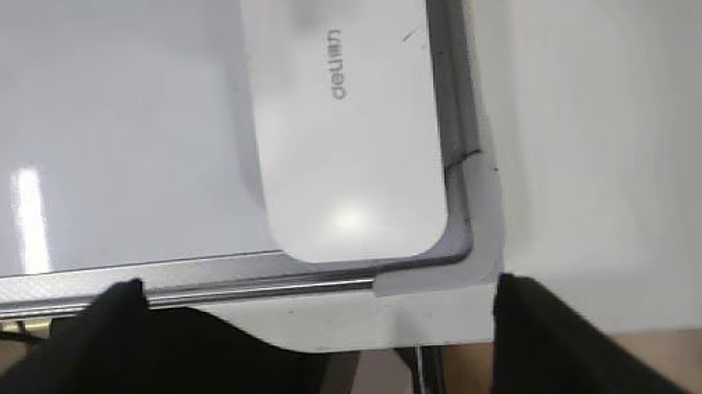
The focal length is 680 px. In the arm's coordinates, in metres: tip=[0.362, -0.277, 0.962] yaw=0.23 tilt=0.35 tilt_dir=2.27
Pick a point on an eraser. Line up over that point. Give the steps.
Eraser: pixel (341, 66)
Where the gripper would land: (365, 216)
Offset right in the image ≈ -0.008 m
Offset up in the image ≈ 0.050 m
Image right, in the arm's axes = (cos(yaw), sin(yaw)) = (cos(0.23), sin(0.23)) = (0.974, 0.228)
Image up, in the arm's axes = (-sin(yaw), cos(yaw)) = (-0.228, 0.974)
Move = offset right × image right + offset up × image up = -0.008 × (0.974, 0.228) + 0.050 × (-0.228, 0.974) = (-0.019, 0.047) m
New position = tip + move = (0.362, -0.277) + (-0.019, 0.047) = (0.343, -0.230) m
Distance to move = √((-0.019)² + 0.047²) = 0.051 m
Lined up before the move (within 0.02 m)? 0.051 ≥ 0.02, so no
